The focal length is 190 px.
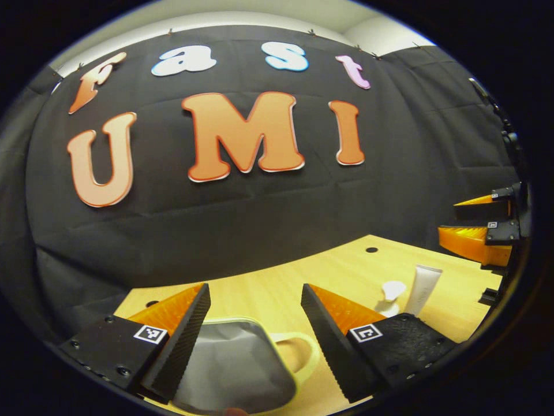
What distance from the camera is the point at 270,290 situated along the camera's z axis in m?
0.574

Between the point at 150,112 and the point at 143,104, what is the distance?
0.055 meters

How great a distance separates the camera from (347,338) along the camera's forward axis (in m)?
0.067

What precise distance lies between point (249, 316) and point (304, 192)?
49.8cm

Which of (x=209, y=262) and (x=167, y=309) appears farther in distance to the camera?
(x=209, y=262)

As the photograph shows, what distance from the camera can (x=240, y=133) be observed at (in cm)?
50.4

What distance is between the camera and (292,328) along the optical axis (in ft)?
1.242

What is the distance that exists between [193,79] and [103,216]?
59.5 centimetres

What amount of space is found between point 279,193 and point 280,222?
117mm

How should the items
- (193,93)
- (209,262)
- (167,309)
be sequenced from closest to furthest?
1. (167,309)
2. (193,93)
3. (209,262)

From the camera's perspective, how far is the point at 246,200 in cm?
57.9

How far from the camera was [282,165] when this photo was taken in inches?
22.73

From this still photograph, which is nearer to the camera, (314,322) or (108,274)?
(314,322)

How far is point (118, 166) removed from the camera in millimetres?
392

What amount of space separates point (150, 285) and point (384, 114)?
4.489 feet

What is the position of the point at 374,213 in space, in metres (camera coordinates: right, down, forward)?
(0.480, 0.027, 0.813)

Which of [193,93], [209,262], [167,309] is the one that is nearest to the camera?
[167,309]

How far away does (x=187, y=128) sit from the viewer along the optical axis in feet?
1.474

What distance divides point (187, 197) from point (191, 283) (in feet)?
1.200

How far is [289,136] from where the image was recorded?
56.5 cm

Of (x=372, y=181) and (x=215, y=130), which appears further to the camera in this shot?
(x=372, y=181)

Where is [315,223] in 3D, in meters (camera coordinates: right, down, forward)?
(0.148, 0.068, 0.697)

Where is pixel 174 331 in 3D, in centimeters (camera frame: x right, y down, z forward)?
(-5.0, 7.3, 6.4)
